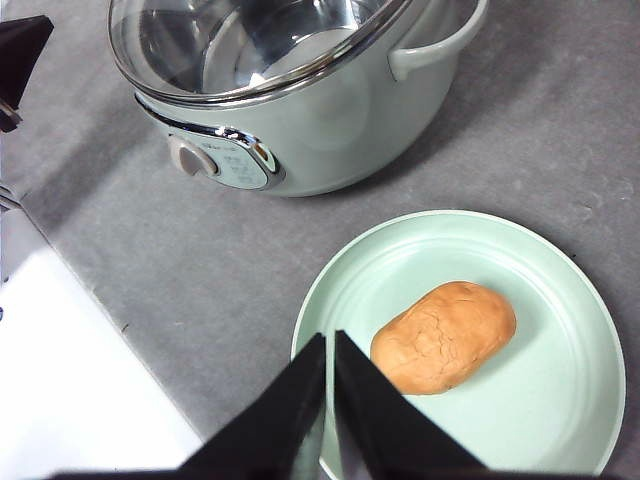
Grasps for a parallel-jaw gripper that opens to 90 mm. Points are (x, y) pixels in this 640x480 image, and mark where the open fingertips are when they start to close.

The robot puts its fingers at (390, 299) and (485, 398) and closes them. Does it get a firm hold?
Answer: Yes

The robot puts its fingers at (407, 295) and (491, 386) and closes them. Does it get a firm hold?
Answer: Yes

